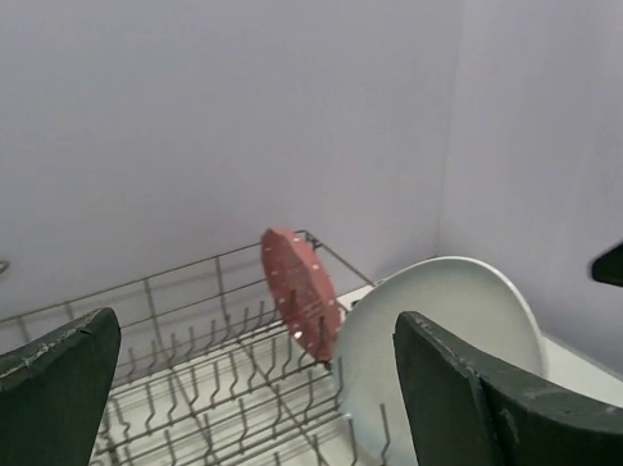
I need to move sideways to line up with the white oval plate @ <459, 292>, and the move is 17.7 centimeters right.
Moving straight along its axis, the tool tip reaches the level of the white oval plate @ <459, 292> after 19.3 centimeters.
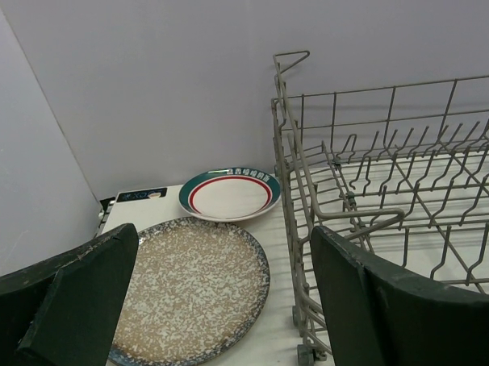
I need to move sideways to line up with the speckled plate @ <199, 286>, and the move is 4.6 centimeters left.
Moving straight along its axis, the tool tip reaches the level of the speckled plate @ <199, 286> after 11.4 centimeters.
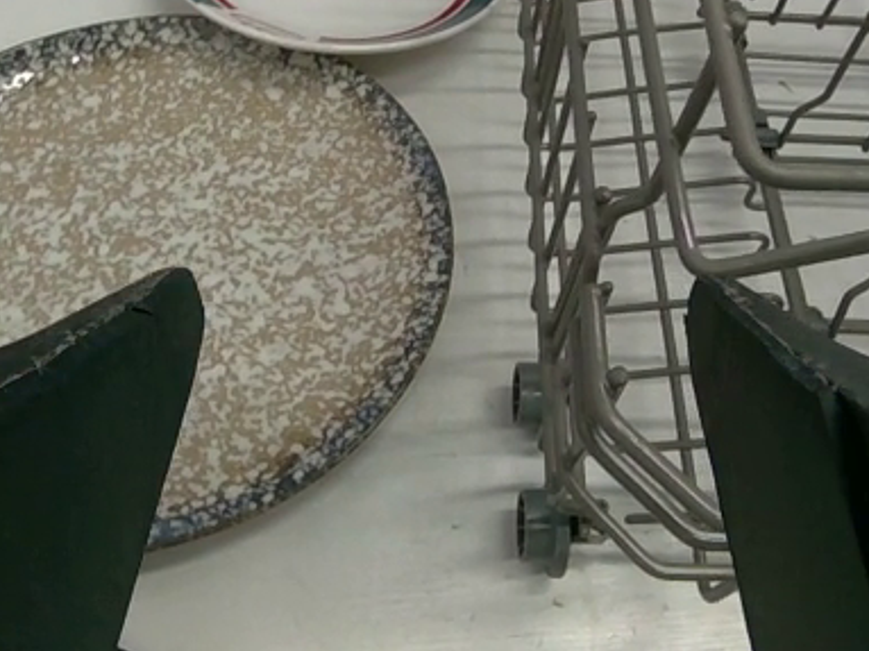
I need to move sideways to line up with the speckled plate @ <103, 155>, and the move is 17.3 centimeters left.
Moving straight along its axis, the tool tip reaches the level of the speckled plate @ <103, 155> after 20.2 centimeters.
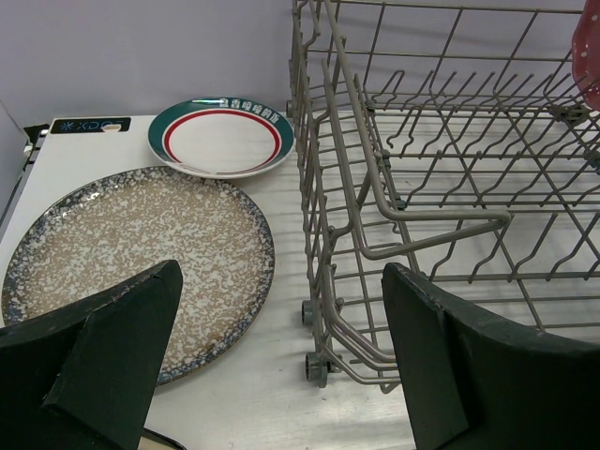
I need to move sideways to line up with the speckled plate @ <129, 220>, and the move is 18.9 centimeters left.
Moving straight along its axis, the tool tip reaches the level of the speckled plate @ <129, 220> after 19.9 centimeters.
